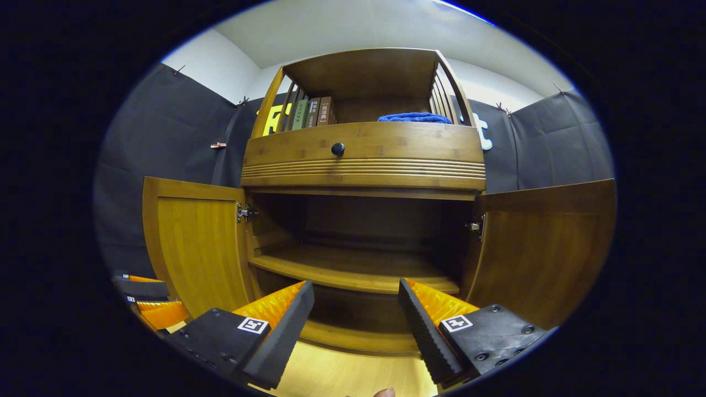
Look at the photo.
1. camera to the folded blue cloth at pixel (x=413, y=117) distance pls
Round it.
Roughly 15 inches.
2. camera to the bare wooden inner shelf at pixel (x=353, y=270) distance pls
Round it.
Roughly 17 inches.
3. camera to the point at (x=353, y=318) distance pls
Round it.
Roughly 21 inches.
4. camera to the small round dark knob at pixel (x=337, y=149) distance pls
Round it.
Roughly 12 inches.
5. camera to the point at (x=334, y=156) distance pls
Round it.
Roughly 13 inches.
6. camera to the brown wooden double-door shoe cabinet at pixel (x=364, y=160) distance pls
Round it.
Roughly 12 inches.
